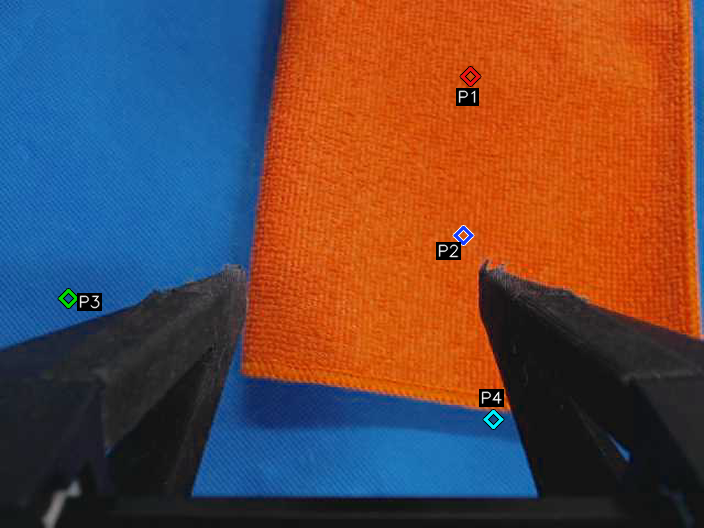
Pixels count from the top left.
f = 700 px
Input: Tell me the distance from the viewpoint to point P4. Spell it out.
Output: Twenty-three centimetres.
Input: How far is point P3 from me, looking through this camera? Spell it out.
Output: Twenty-three centimetres.
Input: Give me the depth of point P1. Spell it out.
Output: Twenty-five centimetres.
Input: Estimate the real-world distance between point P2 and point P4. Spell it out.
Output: Six centimetres.
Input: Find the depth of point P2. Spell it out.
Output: Twenty-three centimetres.
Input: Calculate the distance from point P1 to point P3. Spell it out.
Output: Sixteen centimetres.
